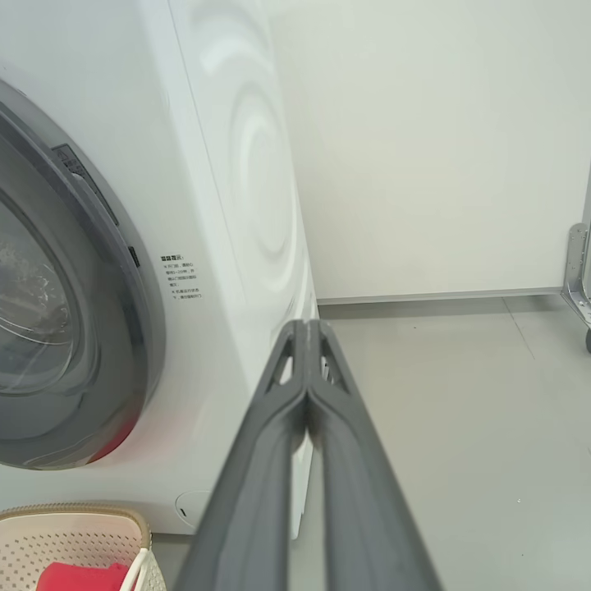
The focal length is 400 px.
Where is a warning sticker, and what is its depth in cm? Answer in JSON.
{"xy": [179, 269], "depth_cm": 34.8}
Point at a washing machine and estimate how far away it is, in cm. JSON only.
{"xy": [37, 255], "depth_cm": 37.1}
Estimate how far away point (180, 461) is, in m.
0.466
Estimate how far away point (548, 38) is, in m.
0.600
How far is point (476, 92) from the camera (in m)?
0.664
